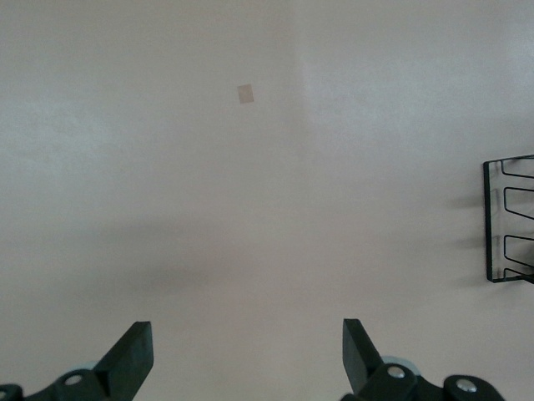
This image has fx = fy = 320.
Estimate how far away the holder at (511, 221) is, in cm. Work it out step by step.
True size ≈ 22.9 cm
Edges: (508, 158), (508, 281)
Apparent size = 281 - 158 = 123 px
Depth = focal length * true size / apparent size = 320 * 22.9 / 123 = 59.6 cm
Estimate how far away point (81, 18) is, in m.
0.526
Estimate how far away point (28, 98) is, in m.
0.542
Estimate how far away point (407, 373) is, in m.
0.101
